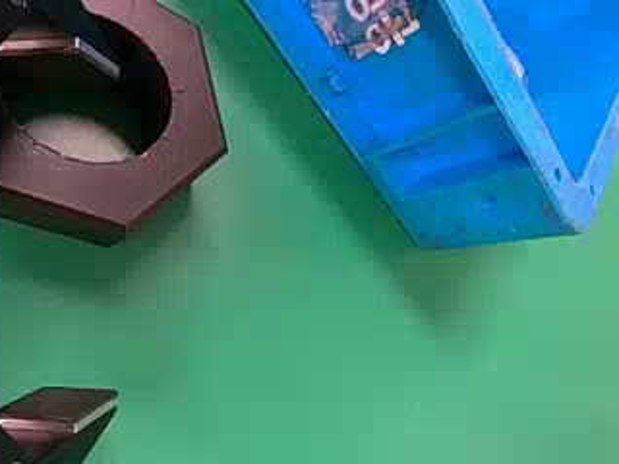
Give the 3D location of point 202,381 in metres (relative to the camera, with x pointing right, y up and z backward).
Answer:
(-0.049, -0.069, -0.193)

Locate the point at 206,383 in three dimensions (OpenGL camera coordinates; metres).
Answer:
(-0.048, -0.070, -0.194)

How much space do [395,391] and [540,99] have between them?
9.26 inches

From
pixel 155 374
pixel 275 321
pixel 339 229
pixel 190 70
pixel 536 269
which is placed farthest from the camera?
pixel 536 269

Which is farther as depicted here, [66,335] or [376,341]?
[376,341]

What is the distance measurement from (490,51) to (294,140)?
110mm

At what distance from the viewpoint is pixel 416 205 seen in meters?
0.25

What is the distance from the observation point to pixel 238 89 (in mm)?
222

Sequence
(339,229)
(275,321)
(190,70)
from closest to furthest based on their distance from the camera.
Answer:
(190,70) → (275,321) → (339,229)

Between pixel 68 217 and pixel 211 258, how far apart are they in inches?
2.86

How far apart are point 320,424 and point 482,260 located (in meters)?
0.18

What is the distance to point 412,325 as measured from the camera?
270mm

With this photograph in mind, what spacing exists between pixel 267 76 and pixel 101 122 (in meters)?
0.09

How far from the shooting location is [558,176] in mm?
190

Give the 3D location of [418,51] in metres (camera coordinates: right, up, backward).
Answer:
(0.051, 0.084, -0.193)

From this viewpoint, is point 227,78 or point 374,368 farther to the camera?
point 374,368

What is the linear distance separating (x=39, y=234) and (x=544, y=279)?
1.224ft

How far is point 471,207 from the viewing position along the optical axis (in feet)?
0.73

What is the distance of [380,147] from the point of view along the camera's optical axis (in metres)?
0.23

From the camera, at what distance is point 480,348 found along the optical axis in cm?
30.4

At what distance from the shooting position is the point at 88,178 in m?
0.14

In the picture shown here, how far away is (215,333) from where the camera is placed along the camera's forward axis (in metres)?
0.20

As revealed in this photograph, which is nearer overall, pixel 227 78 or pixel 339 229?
pixel 227 78
